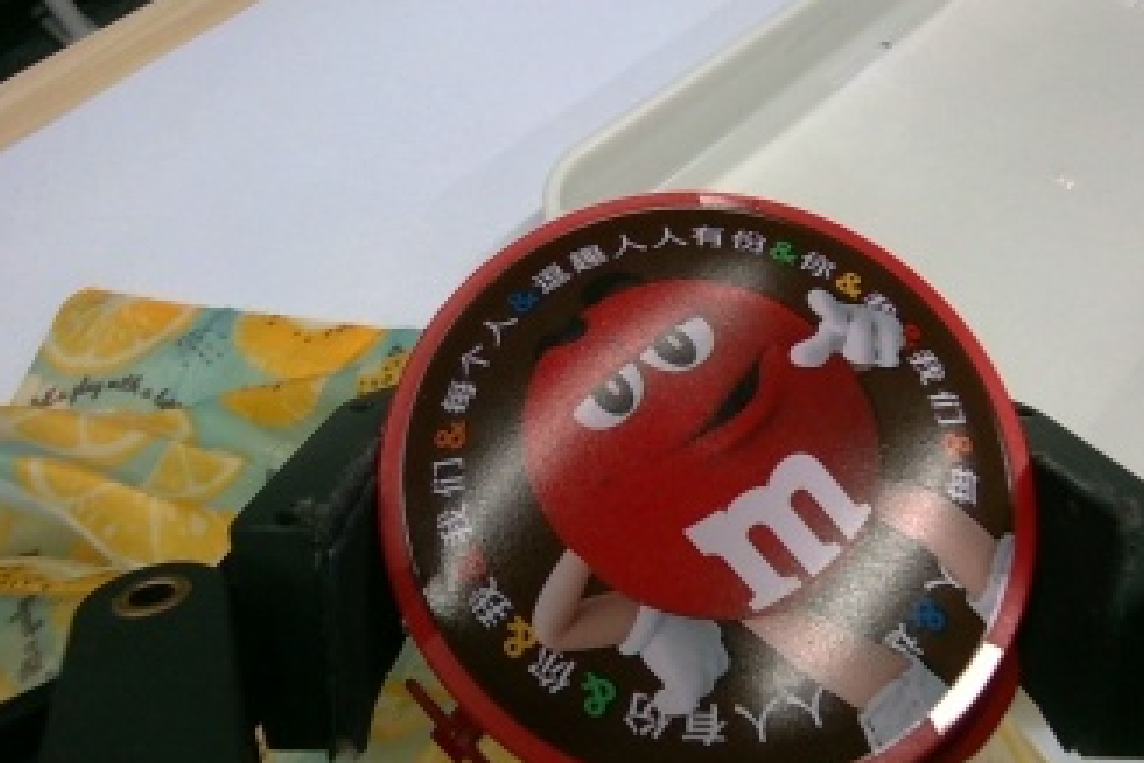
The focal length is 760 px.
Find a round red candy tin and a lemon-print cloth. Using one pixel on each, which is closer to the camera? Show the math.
Round red candy tin: pixel (708, 516), depth: about 7.5 cm
Lemon-print cloth: pixel (85, 481), depth: about 13.7 cm
Compare the depths: 7.5 < 13.7
Answer: round red candy tin
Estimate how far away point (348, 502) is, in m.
0.07
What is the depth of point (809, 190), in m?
0.27
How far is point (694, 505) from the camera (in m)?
0.07
